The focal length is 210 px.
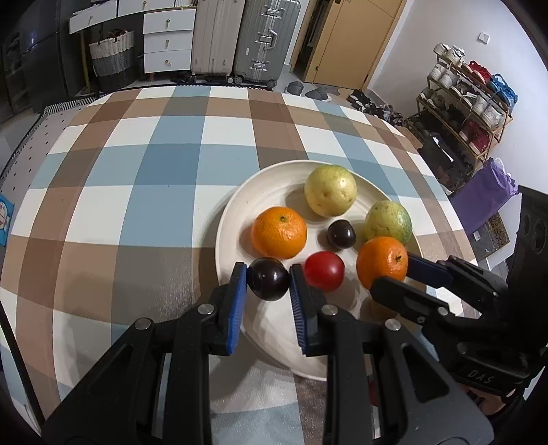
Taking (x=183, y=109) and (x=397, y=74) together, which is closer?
(x=183, y=109)

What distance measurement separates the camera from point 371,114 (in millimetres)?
1389

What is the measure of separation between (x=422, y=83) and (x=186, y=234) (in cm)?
224.7

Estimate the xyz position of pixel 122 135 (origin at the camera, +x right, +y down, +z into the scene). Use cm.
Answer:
(-18.7, -10.3, 21.0)

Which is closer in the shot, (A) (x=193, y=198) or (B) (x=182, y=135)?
(A) (x=193, y=198)

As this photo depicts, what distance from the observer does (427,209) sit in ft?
0.88

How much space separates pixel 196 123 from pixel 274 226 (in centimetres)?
19.3

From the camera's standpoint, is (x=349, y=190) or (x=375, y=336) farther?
(x=349, y=190)

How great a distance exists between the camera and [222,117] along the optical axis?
0.874 ft

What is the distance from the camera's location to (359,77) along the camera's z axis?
1792 millimetres

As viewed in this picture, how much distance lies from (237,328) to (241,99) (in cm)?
33.1

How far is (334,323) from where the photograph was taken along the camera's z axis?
0.236ft

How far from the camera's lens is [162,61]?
3.402ft

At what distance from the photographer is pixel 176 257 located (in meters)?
0.15

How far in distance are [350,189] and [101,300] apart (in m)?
0.22

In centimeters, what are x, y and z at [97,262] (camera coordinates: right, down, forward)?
(-14.0, 3.9, 12.8)

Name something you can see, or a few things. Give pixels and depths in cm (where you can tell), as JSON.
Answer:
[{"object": "red tomato", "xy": [324, 271], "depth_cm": 14.0}, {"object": "shoe rack", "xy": [466, 113]}, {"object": "yellow fruit", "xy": [331, 191], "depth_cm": 16.4}, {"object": "green fruit", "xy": [388, 221], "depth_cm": 16.2}, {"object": "cream plate", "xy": [274, 185], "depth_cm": 19.4}, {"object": "dark plum", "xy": [268, 279], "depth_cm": 11.2}]

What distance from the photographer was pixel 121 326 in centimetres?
10.9
